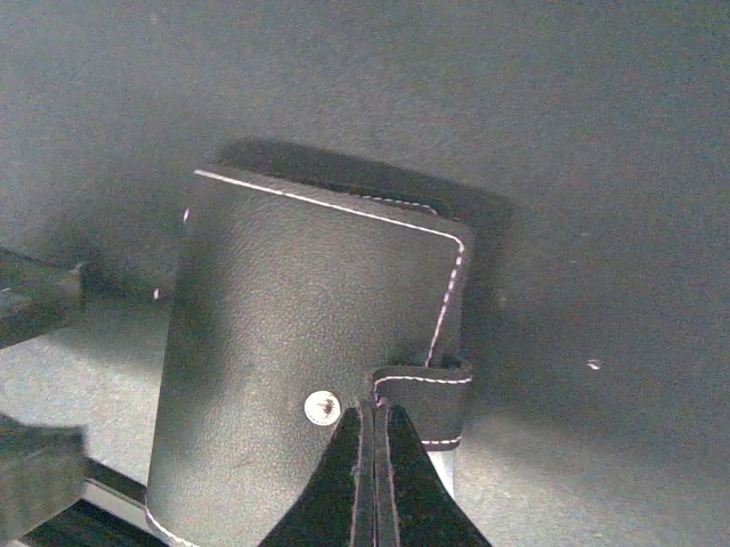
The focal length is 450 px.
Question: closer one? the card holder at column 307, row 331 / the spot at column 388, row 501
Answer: The spot at column 388, row 501.

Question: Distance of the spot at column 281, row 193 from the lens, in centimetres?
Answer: 10.8 cm.

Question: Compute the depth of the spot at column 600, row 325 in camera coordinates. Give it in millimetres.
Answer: 117 mm.

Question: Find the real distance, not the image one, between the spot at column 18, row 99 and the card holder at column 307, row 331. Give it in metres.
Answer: 0.132 m.

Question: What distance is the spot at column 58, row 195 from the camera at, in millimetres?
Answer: 149 mm.

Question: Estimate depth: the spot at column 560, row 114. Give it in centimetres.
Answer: 11.4 cm.

